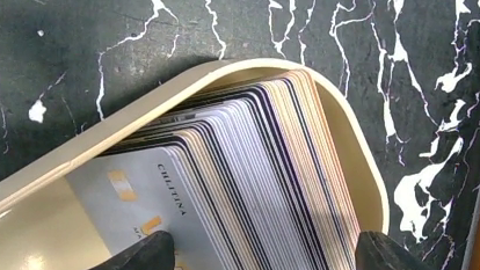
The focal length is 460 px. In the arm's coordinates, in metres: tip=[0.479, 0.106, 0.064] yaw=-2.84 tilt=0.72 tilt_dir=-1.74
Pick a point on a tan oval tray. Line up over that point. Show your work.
Tan oval tray: pixel (24, 235)
Spot straight below the gripper: (264, 238)
Offset right in the picture ≈ -0.074 m
Offset up in the picture ≈ -0.003 m
Picture right, in the arm's axes = (cos(yaw), sin(yaw)) = (cos(-2.84), sin(-2.84)) = (-0.955, -0.297)
Picture up, in the arm's axes = (-sin(yaw), cos(yaw)) = (0.297, -0.955)
Move = offset right × picture right + offset up × picture up = -0.074 × (-0.955, -0.297) + (-0.003) × (0.297, -0.955) = (0.070, 0.025) m
Target = tip + move = (0.479, 0.106) + (0.070, 0.025) = (0.549, 0.131) m
Distance to move = √(0.070² + 0.025²) = 0.074 m
Lined up before moving (within 0.02 m)? 0.074 ≥ 0.02, so no
